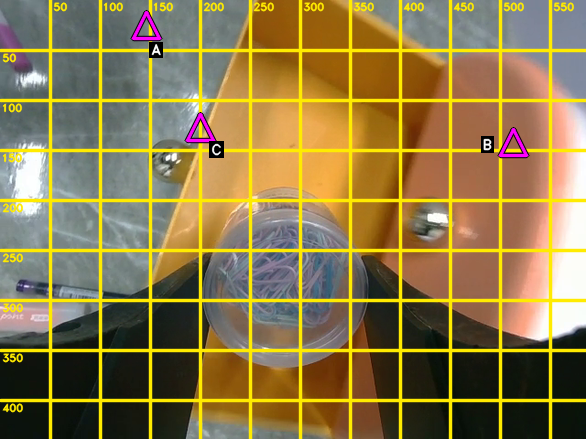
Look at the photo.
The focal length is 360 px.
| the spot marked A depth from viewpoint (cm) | 31.2 |
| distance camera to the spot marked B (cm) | 14.5 |
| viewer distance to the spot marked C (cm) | 32.7 |
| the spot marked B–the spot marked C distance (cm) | 25.9 |
